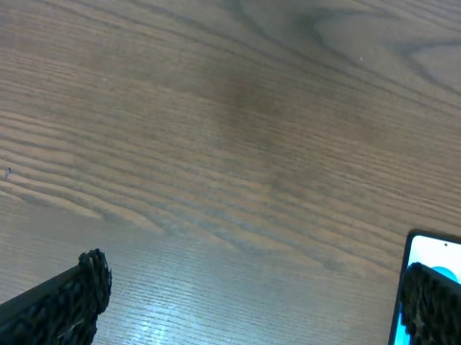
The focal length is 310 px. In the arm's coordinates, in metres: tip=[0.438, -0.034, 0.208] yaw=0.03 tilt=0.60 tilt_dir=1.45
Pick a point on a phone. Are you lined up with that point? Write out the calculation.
Phone: pixel (446, 252)
Going straight down, the gripper lands at: (231, 236)
Offset right in the image ≈ 0.220 m
Offset up in the image ≈ -0.016 m
Image right, in the arm's axes = (cos(yaw), sin(yaw)) = (cos(0.03), sin(0.03)) = (1.000, 0.030)
Image up, in the arm's axes = (-sin(yaw), cos(yaw)) = (-0.030, 1.000)
Move = offset right * image right + offset up * image up = 0.220 * (1.000, 0.030) + (-0.016) * (-0.030, 1.000) = (0.220, -0.009) m
Target = tip + move = (0.438, -0.034) + (0.220, -0.009) = (0.658, -0.043) m
Distance to move = sqrt(0.220^2 + (-0.009)^2) = 0.220 m
Lined up (within 0.02 m)? 0.220 >= 0.02, so no
